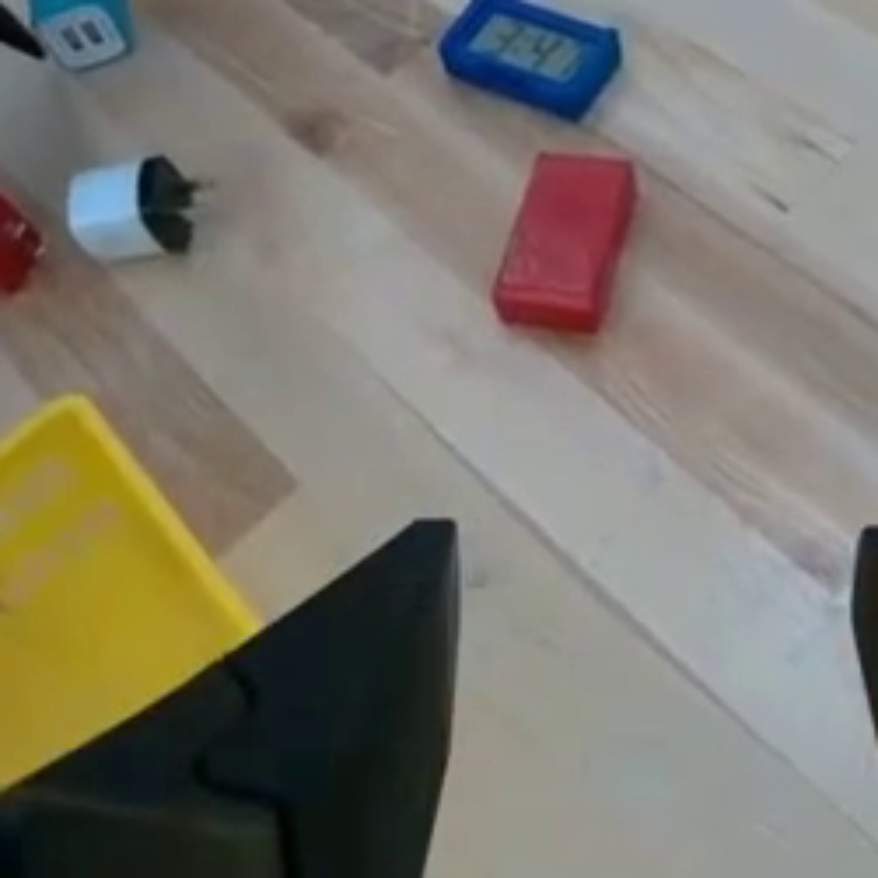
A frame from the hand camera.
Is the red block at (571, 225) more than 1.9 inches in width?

no

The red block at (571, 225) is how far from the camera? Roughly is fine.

About 15 inches from the camera.

